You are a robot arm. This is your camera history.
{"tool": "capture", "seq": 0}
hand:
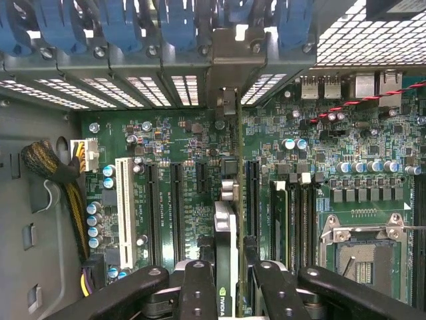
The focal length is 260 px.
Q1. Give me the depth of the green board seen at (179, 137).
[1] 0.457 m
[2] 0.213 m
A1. [2] 0.213 m

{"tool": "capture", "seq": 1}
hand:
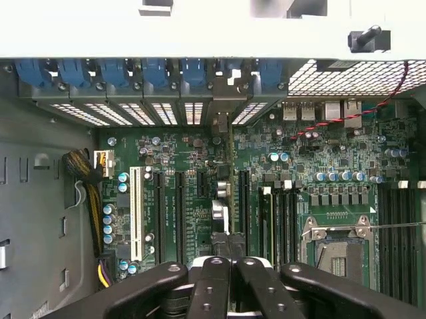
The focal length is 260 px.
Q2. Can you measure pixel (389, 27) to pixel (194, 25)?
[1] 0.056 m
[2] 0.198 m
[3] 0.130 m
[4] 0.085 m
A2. [4] 0.085 m

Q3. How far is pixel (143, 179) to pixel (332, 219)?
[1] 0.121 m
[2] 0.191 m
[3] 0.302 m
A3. [2] 0.191 m

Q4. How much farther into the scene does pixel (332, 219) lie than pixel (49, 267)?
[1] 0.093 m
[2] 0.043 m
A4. [1] 0.093 m

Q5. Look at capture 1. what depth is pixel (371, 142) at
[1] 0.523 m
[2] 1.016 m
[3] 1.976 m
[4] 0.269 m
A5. [4] 0.269 m

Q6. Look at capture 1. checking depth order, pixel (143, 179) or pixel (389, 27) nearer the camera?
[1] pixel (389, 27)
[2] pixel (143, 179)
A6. [1] pixel (389, 27)

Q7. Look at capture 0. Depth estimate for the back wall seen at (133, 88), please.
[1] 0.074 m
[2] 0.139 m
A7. [2] 0.139 m

